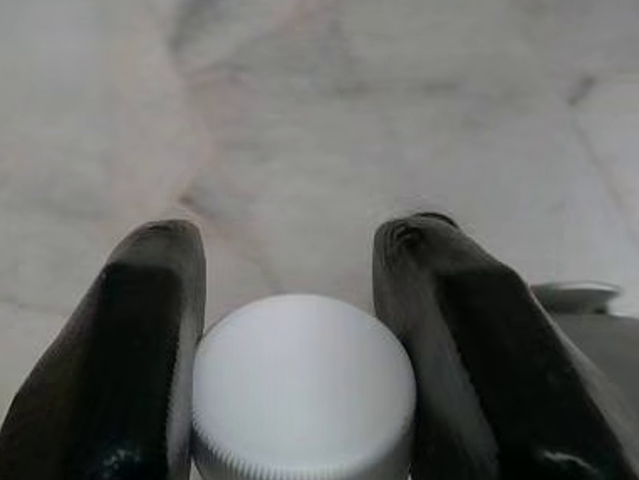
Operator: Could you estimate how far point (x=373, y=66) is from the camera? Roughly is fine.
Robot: 65cm from the camera.
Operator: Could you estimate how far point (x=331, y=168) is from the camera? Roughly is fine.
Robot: 66cm from the camera.
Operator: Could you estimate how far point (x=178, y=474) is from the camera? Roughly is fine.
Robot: 6cm from the camera.
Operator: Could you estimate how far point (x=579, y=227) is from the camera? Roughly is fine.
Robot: 64cm from the camera.
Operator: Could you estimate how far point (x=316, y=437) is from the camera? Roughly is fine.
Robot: 7cm from the camera.
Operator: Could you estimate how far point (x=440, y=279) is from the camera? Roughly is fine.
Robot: 8cm from the camera.
